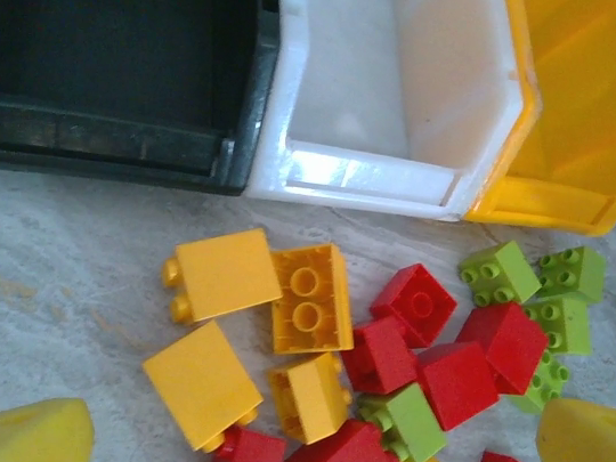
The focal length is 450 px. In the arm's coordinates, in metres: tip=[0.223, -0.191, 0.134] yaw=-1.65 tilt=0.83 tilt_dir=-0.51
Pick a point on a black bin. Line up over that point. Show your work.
Black bin: pixel (86, 130)
Spot straight below the gripper: (218, 408)
Offset right in the picture ≈ -0.058 m
Offset up in the picture ≈ 0.101 m
Picture right, in the arm's axes = (cos(yaw), sin(yaw)) = (cos(-1.65), sin(-1.65)) = (-0.079, -0.997)
Picture up, in the arm's axes = (-sin(yaw), cos(yaw)) = (0.997, -0.079)
Move = offset right * picture right + offset up * picture up = -0.058 * (-0.079, -0.997) + 0.101 * (0.997, -0.079) = (0.105, 0.050) m
Goal = tip + move = (0.223, -0.191) + (0.105, 0.050) = (0.328, -0.141) m
Distance to move = sqrt(0.105^2 + 0.050^2) = 0.116 m
Lined up to begin with (within 0.02 m)? 0.116 >= 0.02, so no
